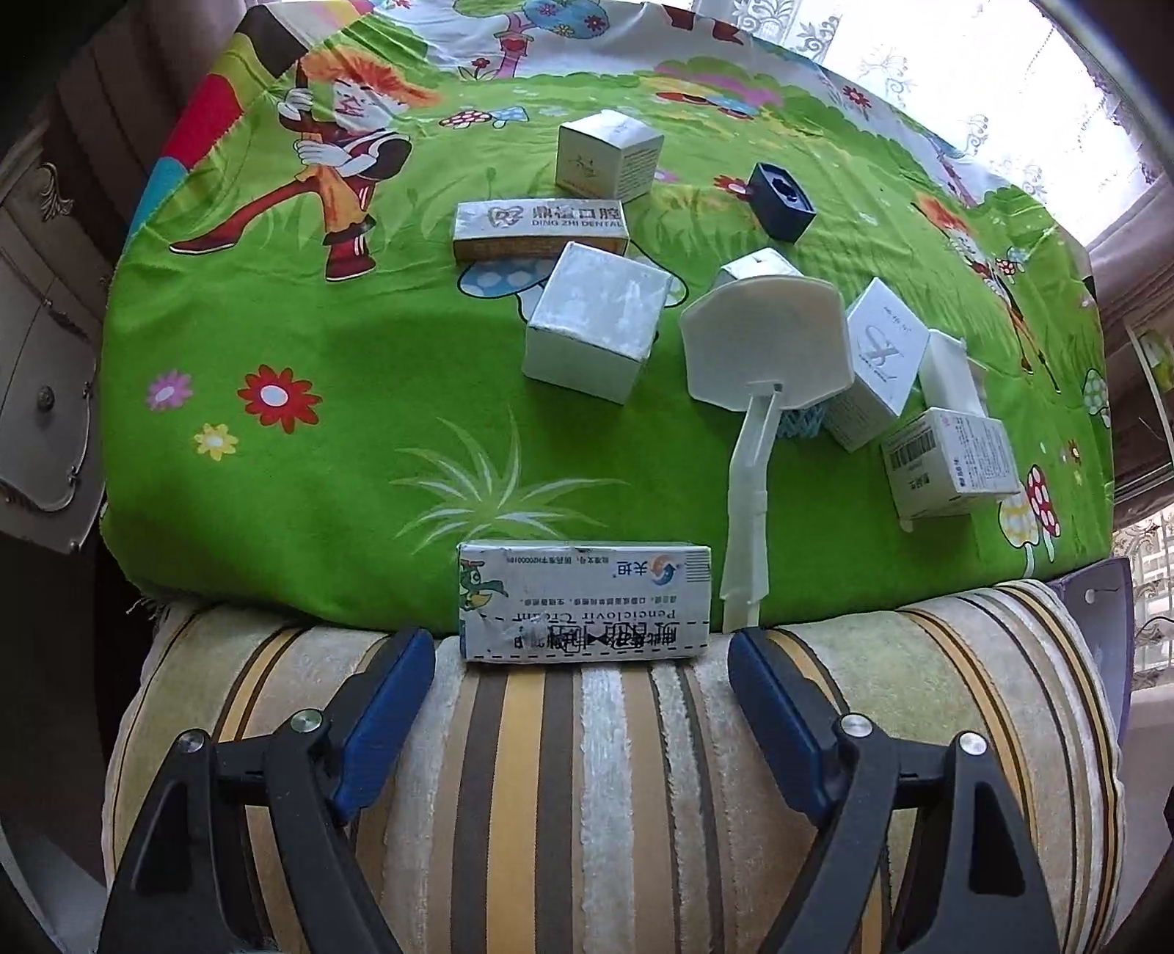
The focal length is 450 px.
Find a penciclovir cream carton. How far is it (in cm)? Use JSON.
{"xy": [584, 598], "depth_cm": 12.2}
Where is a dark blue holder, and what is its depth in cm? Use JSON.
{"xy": [782, 198], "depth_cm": 19.5}
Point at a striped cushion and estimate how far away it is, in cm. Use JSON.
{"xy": [608, 770], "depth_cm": 9.5}
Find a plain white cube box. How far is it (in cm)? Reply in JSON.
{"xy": [594, 322], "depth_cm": 13.7}
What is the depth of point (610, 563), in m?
0.123
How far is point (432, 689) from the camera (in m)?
0.113
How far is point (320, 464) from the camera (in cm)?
14.7
